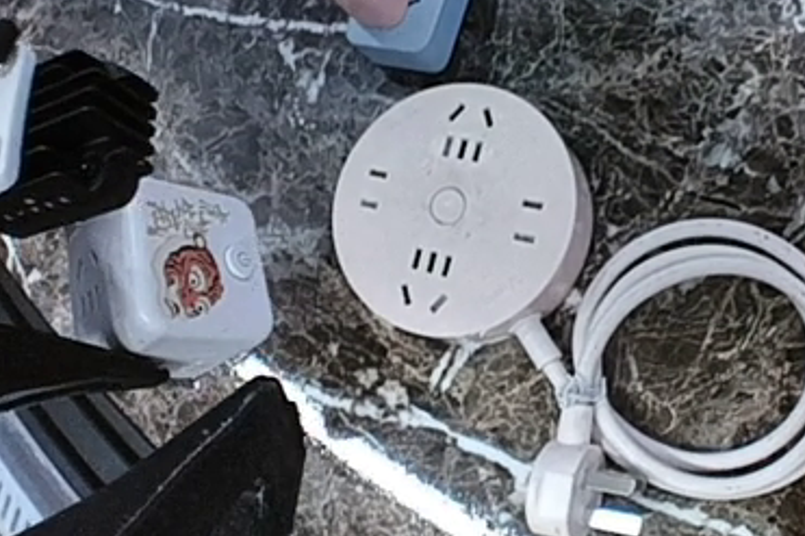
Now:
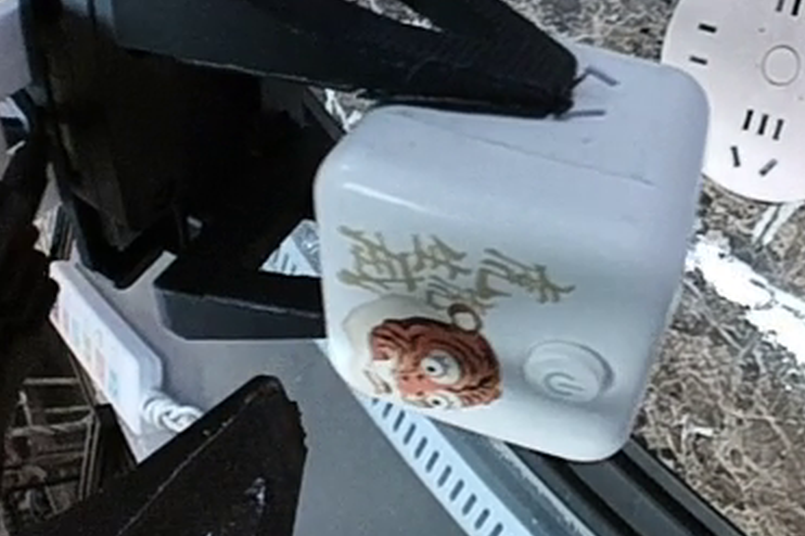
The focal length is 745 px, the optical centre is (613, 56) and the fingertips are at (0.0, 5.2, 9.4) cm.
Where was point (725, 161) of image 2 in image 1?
[397, 300]
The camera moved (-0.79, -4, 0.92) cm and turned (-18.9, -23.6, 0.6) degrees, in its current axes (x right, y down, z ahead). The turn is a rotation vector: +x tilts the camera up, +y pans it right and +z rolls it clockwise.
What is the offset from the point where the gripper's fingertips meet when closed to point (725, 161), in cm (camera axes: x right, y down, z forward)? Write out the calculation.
Match in image 1: (397, 300)
Lens distortion: too large to triangulate
Estimated depth ≈ 27.4 cm
Right of the camera = (x − centre x) × depth / focal length = (725 − 613) × 27.4 / 745 = 4.1 cm
Down from the camera = (y − centre y) × depth / focal length = (161 − 56) × 27.4 / 745 = 3.9 cm
Offset = (right, down, depth) − fingertips = (4.1, 3.9, 27.4) − (0.0, 5.2, 9.4) = (4.1, -1.3, 18.0) cm
Between the fingers? no
